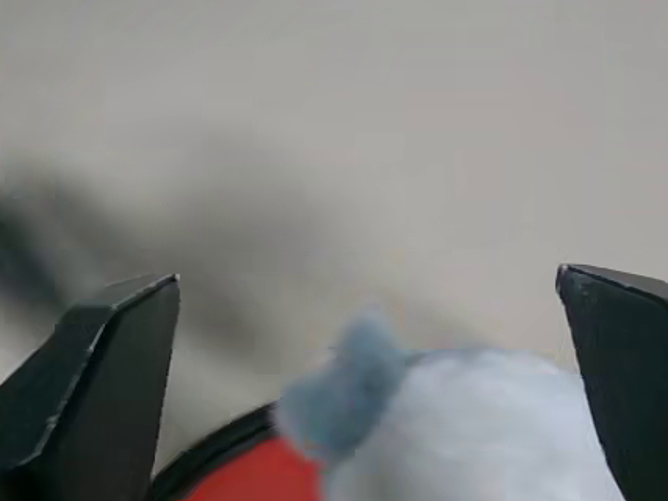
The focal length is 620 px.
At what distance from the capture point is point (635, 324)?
0.084 meters

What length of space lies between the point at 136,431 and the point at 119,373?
0.011 meters

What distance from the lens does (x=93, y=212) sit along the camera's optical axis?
0.942ft

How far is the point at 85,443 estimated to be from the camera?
2.52 inches

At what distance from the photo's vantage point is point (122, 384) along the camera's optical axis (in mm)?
74

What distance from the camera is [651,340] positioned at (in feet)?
0.264

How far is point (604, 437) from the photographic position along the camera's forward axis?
92 mm

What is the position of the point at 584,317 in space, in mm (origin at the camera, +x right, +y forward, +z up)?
(39, 100, -10)

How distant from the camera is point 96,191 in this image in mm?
298

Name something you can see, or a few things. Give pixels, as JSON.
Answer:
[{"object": "blurred whitish fluffy tuft", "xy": [477, 465]}]

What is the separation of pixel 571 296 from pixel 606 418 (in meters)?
0.021

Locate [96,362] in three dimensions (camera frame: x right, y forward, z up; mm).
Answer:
(-27, 68, -13)

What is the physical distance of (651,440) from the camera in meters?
0.081
